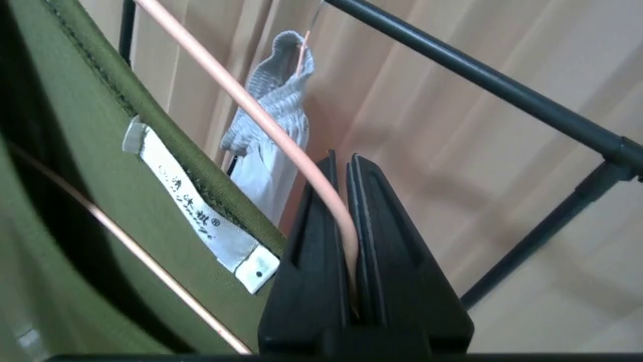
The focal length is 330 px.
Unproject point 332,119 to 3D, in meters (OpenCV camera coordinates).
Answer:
(0.023, -0.128, 0.652)

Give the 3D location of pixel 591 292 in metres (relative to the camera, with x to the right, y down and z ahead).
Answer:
(0.508, 0.203, 0.610)

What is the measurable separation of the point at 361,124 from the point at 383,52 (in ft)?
0.446

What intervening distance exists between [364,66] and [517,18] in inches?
9.28

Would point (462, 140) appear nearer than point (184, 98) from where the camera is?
Yes

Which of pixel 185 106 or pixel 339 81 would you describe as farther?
pixel 185 106

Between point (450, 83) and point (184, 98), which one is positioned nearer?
point (450, 83)

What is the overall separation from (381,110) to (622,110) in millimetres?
347

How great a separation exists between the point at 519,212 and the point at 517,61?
266 mm

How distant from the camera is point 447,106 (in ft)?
1.820

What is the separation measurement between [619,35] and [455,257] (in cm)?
45.2

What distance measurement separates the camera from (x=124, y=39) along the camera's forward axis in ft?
2.428

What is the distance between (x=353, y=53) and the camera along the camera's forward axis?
0.574m

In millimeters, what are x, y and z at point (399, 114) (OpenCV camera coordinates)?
(143, -126, 594)

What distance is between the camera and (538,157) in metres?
0.535

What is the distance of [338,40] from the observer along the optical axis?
1.878 ft

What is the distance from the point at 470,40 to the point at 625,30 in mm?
182

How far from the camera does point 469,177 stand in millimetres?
598

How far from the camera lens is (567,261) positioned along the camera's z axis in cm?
60.0

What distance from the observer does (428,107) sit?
568 mm

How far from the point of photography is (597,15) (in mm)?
424
